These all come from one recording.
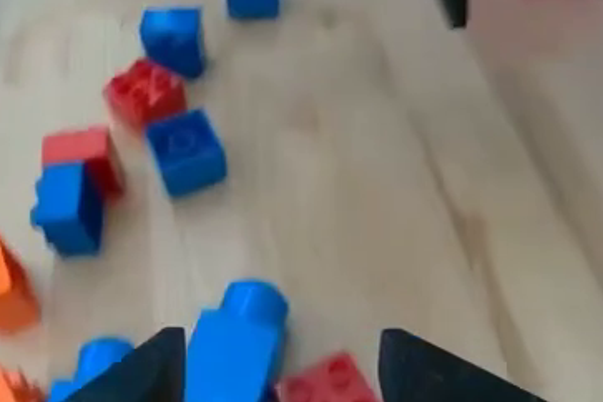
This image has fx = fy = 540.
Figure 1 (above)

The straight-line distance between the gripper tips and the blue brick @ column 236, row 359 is 84 millimetres.
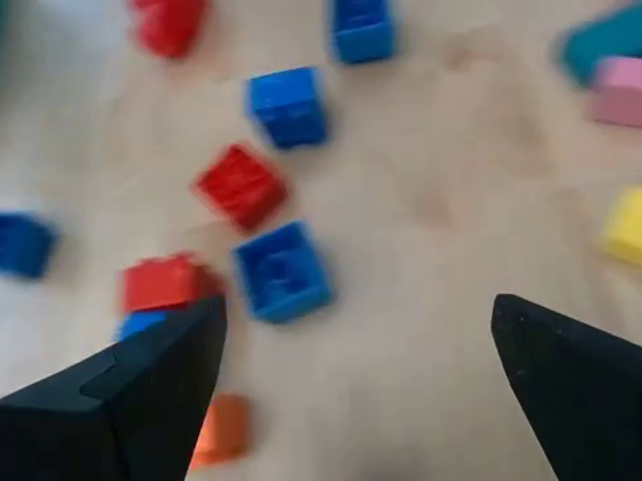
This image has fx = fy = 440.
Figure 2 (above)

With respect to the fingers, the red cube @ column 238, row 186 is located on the left.
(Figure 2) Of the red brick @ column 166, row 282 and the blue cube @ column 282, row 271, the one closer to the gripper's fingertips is the blue cube.
